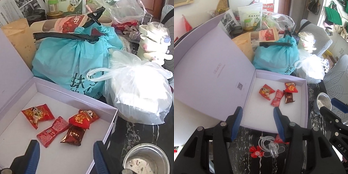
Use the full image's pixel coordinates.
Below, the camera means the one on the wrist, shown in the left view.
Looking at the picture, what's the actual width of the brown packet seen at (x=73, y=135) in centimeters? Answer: Just about 3.8 centimetres.
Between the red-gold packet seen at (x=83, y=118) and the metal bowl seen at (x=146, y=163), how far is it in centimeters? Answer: Straight line: 18.3 centimetres.
